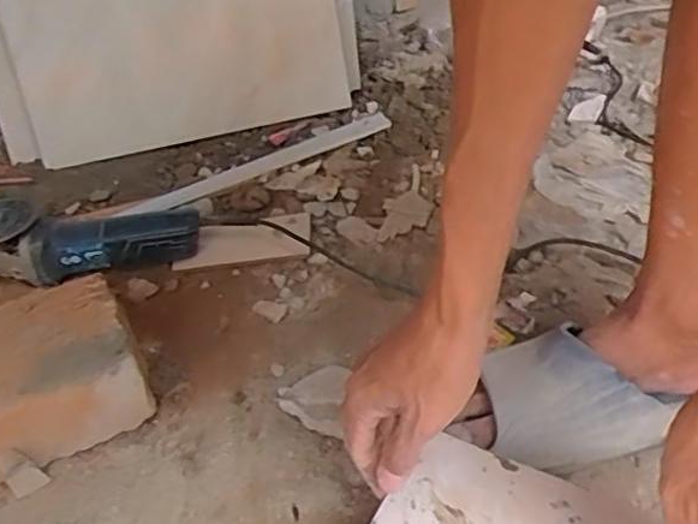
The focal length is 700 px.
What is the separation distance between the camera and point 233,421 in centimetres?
66.0

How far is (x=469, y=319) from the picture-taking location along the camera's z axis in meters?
0.414

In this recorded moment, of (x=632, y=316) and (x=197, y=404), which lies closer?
(x=632, y=316)

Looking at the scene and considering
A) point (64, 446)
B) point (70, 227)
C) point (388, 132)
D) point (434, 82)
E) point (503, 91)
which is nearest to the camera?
point (503, 91)

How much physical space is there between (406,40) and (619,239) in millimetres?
710

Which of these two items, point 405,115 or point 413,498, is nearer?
point 413,498

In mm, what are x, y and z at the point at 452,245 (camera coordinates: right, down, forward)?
(58, -9, 400)

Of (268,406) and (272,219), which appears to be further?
(272,219)

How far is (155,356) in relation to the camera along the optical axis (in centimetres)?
74.6

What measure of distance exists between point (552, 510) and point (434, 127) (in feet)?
2.447

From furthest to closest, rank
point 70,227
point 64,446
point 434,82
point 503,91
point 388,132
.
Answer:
point 434,82, point 388,132, point 70,227, point 64,446, point 503,91

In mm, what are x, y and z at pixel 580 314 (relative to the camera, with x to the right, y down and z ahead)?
(249, 56, 765)

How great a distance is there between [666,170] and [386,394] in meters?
0.262

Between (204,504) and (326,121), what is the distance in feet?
2.339

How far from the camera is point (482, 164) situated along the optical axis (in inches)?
14.99

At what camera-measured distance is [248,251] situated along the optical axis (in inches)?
34.76

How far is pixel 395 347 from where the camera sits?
44.2 cm

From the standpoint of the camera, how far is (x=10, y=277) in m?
0.870

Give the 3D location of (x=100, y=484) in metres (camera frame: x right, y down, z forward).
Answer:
(-0.219, 0.196, 0.607)

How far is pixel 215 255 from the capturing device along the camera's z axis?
0.882m

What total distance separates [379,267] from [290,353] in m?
0.179

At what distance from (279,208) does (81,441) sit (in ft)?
1.369

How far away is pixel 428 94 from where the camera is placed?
1.215m
